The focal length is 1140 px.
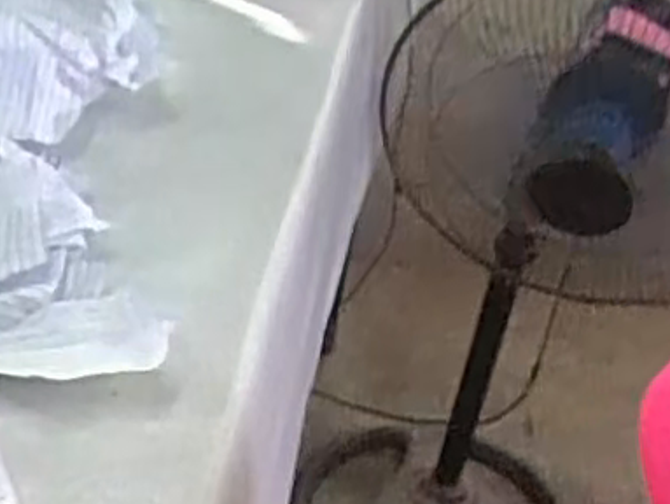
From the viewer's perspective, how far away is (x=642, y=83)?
40.87 inches

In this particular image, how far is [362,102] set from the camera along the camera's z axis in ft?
3.063

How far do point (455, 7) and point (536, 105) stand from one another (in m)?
0.126

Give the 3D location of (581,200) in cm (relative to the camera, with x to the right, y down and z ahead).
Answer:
(21.1, -4.3, 100.7)

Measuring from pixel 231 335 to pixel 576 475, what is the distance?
3.374 feet

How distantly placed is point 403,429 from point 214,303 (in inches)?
43.36

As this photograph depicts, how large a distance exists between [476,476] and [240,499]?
99.3cm

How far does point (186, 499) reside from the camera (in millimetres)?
471

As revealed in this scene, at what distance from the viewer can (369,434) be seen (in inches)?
64.25

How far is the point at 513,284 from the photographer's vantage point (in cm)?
123.2

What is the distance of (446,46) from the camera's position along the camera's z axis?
3.232ft

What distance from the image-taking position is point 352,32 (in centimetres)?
88.7

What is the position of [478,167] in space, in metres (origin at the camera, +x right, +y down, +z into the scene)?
(0.139, -0.082, 1.138)

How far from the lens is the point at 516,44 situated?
0.974m

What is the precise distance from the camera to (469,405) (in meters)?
1.274

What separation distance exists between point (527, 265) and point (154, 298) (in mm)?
724

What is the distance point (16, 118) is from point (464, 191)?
2.029ft

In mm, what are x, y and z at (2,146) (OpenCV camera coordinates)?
(-170, -54, 575)
